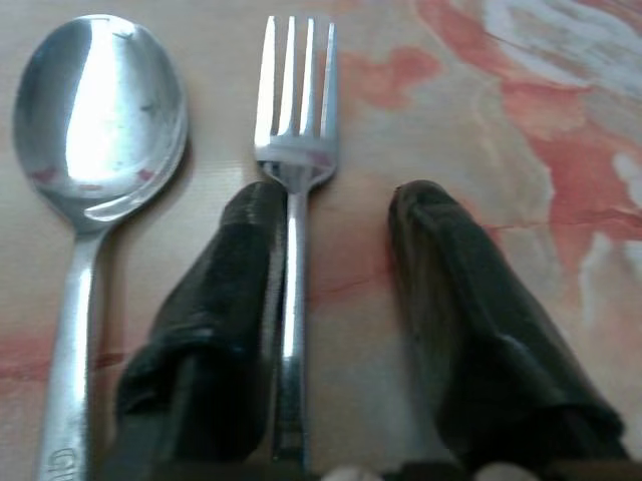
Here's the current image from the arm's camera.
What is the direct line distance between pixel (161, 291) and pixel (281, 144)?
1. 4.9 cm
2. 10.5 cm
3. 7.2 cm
1. 4.9 cm
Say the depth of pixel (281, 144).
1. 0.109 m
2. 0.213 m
1. 0.109 m
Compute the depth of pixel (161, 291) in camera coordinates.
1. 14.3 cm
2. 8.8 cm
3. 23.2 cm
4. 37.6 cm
2. 8.8 cm
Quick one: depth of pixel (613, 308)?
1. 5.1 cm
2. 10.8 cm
2. 10.8 cm
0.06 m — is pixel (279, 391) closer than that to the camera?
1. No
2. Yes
1. No
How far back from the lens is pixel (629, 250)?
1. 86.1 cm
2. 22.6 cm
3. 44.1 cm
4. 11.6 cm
4. 11.6 cm
